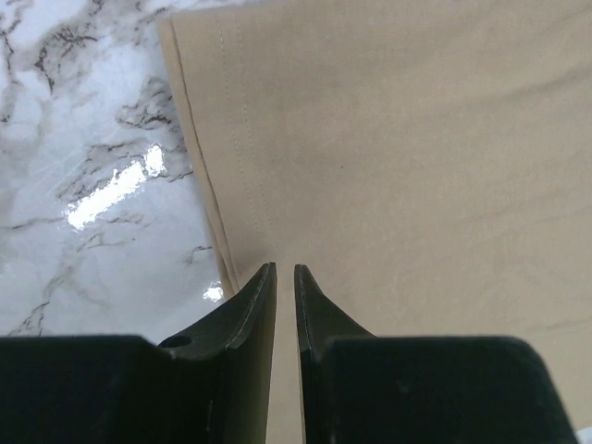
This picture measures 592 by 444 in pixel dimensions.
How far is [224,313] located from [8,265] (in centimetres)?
12.5

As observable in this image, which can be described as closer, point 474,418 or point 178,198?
point 474,418

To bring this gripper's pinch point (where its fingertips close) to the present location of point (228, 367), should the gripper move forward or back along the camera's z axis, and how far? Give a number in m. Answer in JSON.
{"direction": "back", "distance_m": 0.087}

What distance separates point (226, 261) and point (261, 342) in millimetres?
75

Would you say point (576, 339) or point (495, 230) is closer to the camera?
point (495, 230)

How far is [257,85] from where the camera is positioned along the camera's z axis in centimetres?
15.1

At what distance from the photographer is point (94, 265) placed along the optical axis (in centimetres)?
16.4

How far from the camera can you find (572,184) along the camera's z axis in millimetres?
203

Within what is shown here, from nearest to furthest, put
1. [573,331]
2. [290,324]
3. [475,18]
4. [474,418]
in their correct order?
1. [474,418]
2. [475,18]
3. [290,324]
4. [573,331]

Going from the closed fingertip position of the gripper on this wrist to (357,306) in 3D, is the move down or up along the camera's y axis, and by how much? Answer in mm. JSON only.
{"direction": "down", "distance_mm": 25}

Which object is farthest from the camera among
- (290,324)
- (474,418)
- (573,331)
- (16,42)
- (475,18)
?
(573,331)

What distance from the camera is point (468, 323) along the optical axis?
21.8 centimetres

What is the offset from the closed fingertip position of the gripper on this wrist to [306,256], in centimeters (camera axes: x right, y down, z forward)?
(1.0, -0.4, 3.2)

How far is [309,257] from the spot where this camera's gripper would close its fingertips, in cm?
3.4

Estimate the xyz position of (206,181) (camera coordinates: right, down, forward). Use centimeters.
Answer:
(-4.1, -2.0, 16.0)

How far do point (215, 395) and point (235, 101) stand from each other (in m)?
0.12

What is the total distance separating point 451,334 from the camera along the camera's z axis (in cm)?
21.8

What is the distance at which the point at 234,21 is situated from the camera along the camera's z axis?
0.14 meters

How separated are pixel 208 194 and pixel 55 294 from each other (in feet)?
0.28

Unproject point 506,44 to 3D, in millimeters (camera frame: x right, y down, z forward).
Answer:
(97, -84, 166)

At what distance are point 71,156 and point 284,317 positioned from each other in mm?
124

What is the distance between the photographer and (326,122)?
16.2cm

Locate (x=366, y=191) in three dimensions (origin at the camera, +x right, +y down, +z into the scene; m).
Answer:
(0.033, -0.017, 0.177)

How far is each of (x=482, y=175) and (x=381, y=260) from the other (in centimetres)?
6.9

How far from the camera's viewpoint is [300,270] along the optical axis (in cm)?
13.7

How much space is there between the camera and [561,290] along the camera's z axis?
0.23m

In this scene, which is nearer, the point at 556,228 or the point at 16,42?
the point at 16,42
